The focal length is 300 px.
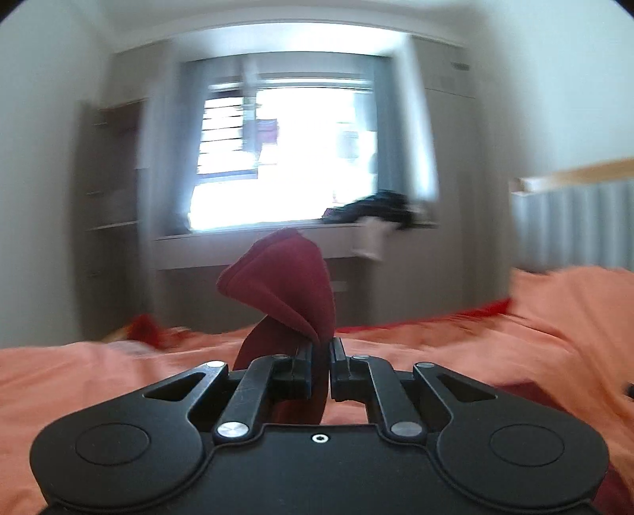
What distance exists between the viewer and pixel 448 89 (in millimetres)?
1704

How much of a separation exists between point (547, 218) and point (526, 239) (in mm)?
183

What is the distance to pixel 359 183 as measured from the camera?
7.893 ft

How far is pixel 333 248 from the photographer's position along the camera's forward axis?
1.70m

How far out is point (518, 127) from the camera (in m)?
1.40

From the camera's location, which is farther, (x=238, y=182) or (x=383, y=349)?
(x=238, y=182)

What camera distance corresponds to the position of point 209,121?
2.07 meters

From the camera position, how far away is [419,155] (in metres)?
1.86

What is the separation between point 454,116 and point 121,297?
272.9cm

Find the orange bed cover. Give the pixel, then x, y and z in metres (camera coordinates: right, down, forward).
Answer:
(534, 337), at (0.480, 0.145, 0.526)

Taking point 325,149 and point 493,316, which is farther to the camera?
point 325,149

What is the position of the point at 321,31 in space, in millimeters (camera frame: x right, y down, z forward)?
(11, -1787, 1661)

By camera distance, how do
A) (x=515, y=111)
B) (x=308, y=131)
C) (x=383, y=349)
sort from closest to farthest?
(x=383, y=349) < (x=515, y=111) < (x=308, y=131)

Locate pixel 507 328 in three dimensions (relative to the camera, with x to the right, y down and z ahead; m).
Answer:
(0.493, 0.146, 0.661)

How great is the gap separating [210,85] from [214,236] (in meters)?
1.32

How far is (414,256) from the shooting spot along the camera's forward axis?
5.751 feet

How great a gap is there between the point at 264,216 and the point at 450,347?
194.9 centimetres

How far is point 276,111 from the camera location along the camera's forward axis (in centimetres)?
230.5

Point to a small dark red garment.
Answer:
(285, 285)
